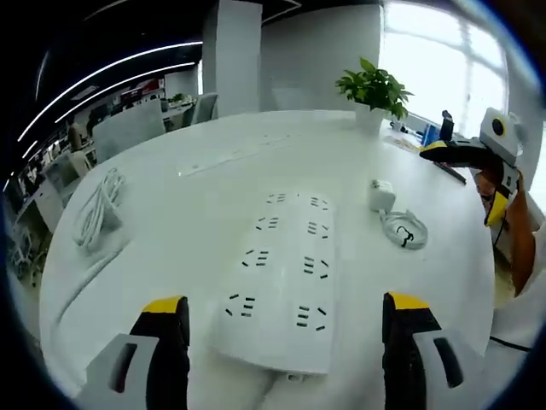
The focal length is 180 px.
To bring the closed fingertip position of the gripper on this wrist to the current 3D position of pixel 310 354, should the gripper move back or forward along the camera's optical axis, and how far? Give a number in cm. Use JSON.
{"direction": "back", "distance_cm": 3.5}

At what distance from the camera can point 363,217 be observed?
238 mm

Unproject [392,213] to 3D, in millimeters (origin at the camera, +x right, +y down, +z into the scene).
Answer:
(172, 1, 238)

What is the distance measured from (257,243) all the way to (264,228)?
0.82 inches

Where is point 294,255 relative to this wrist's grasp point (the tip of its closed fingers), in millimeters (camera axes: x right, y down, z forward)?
(15, -13, 27)

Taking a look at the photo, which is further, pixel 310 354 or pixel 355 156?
pixel 355 156

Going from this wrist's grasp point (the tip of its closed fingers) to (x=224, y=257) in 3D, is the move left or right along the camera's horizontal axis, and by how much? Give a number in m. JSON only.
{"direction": "left", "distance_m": 0.057}

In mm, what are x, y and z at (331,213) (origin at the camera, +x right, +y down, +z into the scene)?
(61, 2, 208)

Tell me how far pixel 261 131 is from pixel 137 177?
16.70 inches

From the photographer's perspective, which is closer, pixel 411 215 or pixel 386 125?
pixel 411 215

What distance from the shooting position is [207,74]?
1874 millimetres

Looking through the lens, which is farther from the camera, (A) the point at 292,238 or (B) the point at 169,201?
(B) the point at 169,201

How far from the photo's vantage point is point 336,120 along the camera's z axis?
2.828ft

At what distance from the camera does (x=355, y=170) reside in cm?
35.5

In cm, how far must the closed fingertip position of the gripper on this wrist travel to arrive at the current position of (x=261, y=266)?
2.3

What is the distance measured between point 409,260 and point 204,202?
297mm

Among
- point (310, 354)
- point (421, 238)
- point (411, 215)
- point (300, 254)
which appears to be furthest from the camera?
point (411, 215)

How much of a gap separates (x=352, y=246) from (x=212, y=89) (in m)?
2.691

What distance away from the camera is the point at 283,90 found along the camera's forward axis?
1.167 m

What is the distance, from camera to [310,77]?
2039 millimetres

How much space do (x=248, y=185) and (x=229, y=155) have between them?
0.528 feet

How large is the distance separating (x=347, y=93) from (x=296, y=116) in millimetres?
301

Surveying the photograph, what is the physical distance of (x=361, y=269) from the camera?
0.172 meters

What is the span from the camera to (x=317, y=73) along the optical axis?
1.931 meters

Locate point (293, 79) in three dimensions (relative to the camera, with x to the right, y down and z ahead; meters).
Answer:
(0.211, -2.071, 2.247)

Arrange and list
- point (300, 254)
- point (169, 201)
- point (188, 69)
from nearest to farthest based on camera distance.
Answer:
point (300, 254) < point (169, 201) < point (188, 69)

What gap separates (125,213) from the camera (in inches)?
9.23
